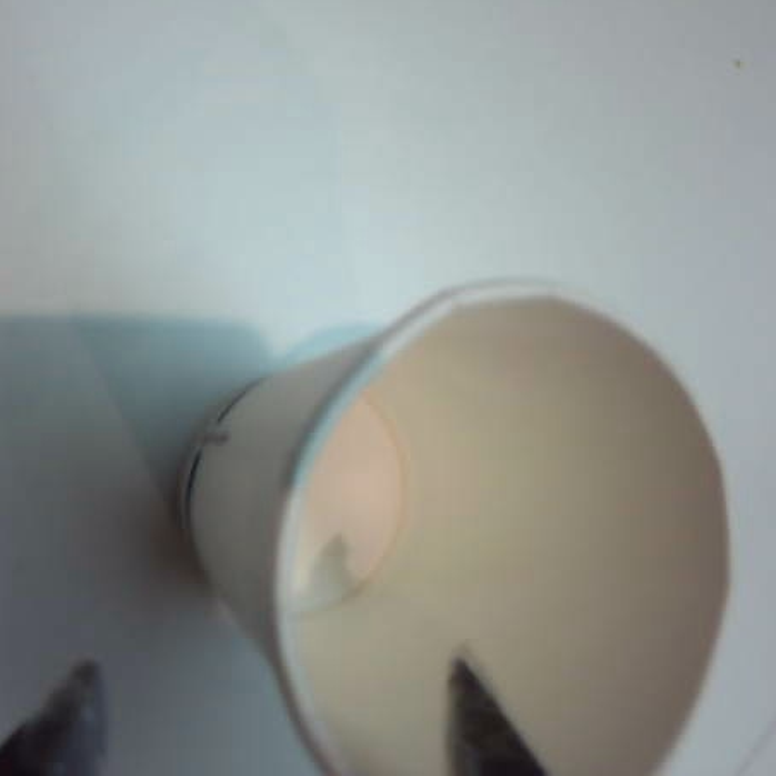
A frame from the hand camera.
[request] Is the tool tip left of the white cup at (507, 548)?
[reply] yep
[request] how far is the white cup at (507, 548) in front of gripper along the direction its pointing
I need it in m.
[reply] approx. 0.048 metres
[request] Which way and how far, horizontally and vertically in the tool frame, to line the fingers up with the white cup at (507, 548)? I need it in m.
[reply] right by 0.038 metres / down by 0.028 metres
